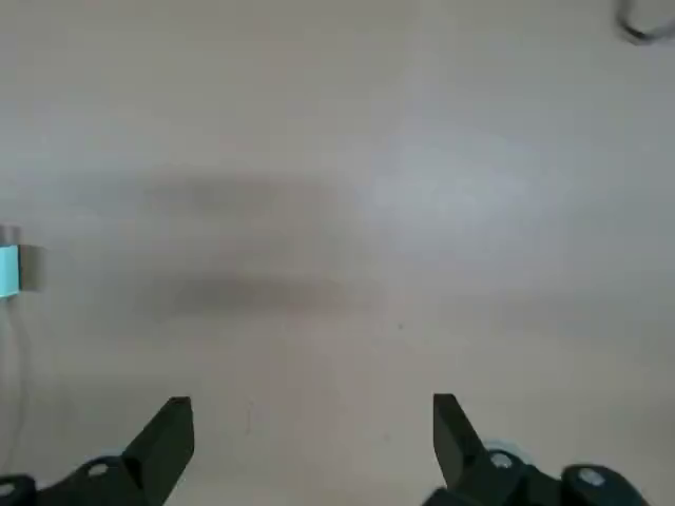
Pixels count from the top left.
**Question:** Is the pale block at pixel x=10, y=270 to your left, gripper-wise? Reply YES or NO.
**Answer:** YES

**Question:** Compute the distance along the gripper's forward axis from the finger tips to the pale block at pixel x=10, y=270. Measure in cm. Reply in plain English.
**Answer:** Looking down the gripper's axis, the fingertips are behind the pale block at pixel x=10, y=270 by 18.8 cm.

